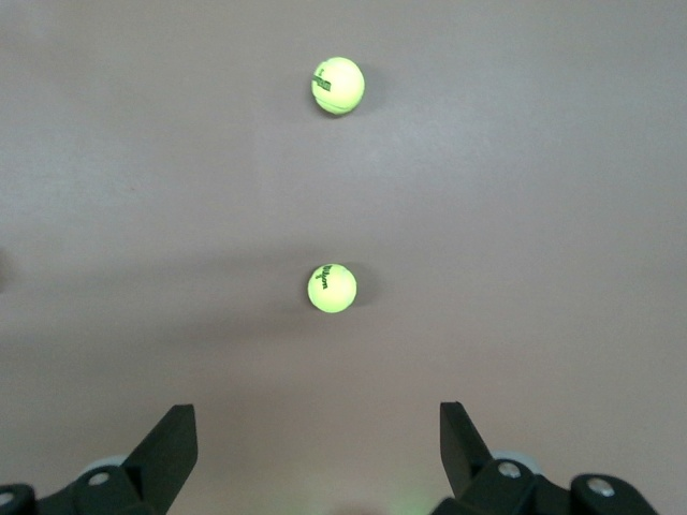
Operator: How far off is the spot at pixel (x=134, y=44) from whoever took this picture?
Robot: Roughly 57.1 cm.
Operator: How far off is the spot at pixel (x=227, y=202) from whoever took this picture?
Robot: Roughly 60.9 cm.
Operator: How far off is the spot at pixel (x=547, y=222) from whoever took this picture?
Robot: Roughly 61.0 cm.
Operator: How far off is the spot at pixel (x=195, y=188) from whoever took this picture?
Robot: Roughly 60.5 cm.
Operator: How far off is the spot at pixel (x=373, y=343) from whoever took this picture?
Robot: Roughly 64.6 cm.
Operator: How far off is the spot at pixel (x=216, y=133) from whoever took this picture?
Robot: Roughly 59.1 cm.
